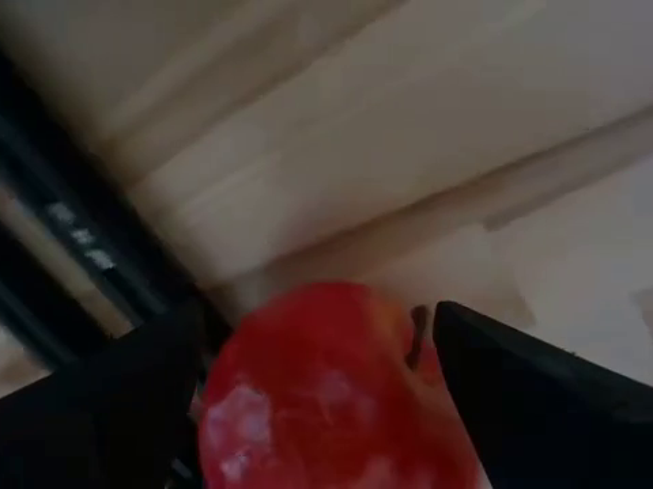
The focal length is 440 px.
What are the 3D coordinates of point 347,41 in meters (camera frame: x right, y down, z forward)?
(0.006, -0.057, 0.125)

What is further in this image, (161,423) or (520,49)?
(520,49)

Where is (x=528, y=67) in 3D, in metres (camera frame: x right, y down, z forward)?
(0.054, -0.048, 0.123)

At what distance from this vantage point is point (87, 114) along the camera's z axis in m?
0.14

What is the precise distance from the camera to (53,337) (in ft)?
0.57

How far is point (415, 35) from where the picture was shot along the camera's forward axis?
0.12 meters

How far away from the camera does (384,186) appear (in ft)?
0.47

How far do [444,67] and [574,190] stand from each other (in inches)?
2.14

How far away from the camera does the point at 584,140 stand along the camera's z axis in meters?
0.13

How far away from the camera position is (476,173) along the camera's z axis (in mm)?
138

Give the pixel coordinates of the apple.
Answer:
(324, 387)

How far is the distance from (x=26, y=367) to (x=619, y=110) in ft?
0.86

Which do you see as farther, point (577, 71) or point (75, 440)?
point (577, 71)

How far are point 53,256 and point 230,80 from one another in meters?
0.11

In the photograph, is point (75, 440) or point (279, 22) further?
point (279, 22)

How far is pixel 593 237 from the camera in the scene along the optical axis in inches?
5.65

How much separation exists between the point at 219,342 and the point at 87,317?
6.3 centimetres

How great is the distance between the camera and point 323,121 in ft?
0.45
